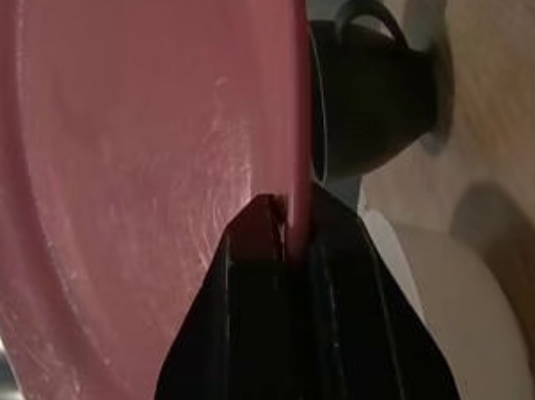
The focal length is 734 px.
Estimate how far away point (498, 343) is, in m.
0.273
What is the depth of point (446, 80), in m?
0.380
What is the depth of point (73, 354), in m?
0.197
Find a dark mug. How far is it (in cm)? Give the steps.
Position in the image: (370, 82)
Opposite edges: (375, 0), (377, 167)
Apparent size = sqrt((377 - 375)**2 + (167 - 0)**2) = 167 px
Physical size ~ 8.5 cm
Depth = focal length * physical size / apparent size = 734 * 8.5 / 167 = 37.4 cm
